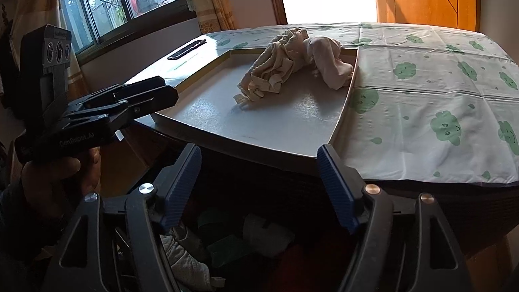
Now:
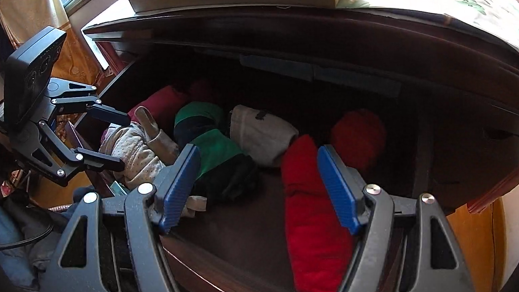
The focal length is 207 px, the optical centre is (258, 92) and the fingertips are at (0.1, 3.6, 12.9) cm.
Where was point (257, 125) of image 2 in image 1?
[263, 233]
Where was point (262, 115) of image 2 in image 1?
[267, 224]
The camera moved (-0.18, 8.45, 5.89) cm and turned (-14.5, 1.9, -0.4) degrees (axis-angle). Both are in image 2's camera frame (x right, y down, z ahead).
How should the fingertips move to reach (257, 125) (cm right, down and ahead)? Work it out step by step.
In image 1: (263, 233)
Lens distortion: too large to triangulate
Depth ~ 19.5 cm
Right of the camera = (x - centre x) * depth / focal length = (257 - 258) * 19.5 / 207 = -0.1 cm
Down from the camera = (y - centre y) * depth / focal length = (125 - 92) * 19.5 / 207 = 3.1 cm
Offset = (right, down, depth) - fingertips = (-0.1, 3.1, 19.5) - (0.1, 3.6, 12.9) = (-0.2, -0.5, 6.6) cm
Between the fingers? no
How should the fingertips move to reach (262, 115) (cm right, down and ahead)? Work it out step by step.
In image 1: (267, 224)
Lens distortion: too large to triangulate
Depth ~ 19.9 cm
Right of the camera = (x - centre x) * depth / focal length = (262 - 258) * 19.9 / 207 = 0.4 cm
Down from the camera = (y - centre y) * depth / focal length = (115 - 92) * 19.9 / 207 = 2.2 cm
Offset = (right, down, depth) - fingertips = (0.4, 2.2, 19.9) - (0.1, 3.6, 12.9) = (0.3, -1.4, 7.0) cm
Between the fingers? no
